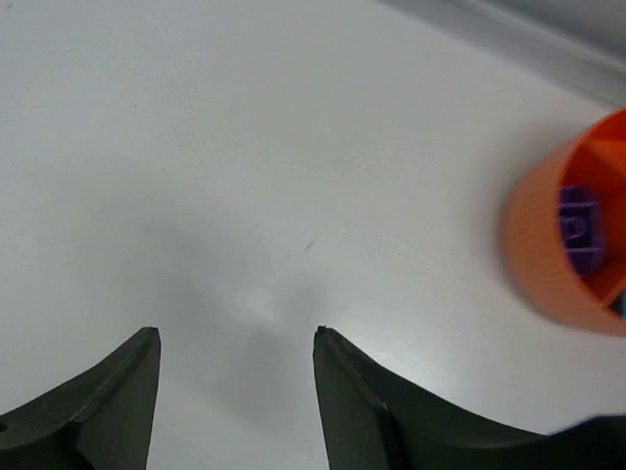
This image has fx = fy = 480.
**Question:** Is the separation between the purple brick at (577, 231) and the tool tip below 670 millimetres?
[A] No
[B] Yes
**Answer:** B

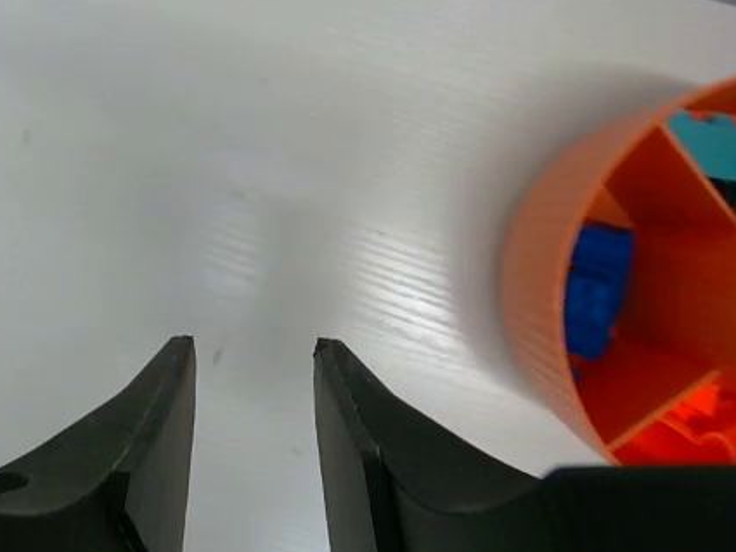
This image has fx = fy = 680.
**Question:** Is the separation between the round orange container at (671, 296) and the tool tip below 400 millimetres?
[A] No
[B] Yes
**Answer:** B

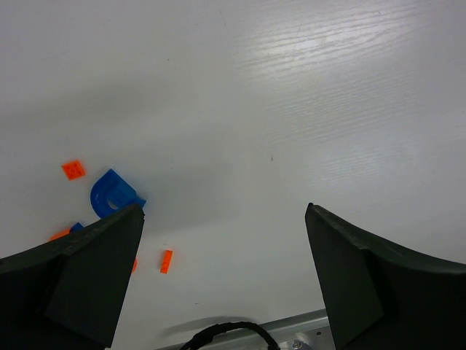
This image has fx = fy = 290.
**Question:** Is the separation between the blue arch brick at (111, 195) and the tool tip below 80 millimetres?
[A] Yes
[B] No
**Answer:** B

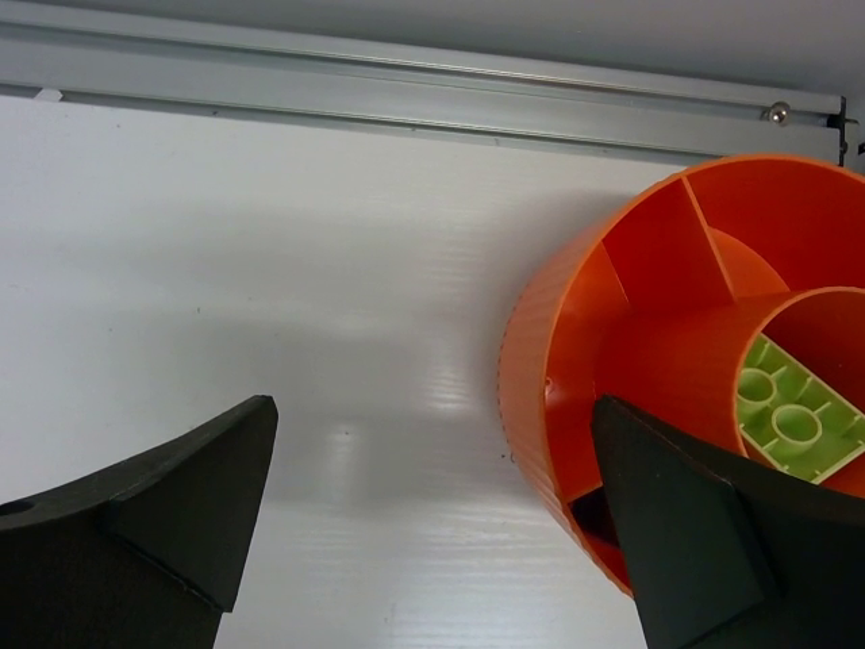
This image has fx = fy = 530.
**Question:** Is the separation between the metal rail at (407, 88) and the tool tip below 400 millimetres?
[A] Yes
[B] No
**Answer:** A

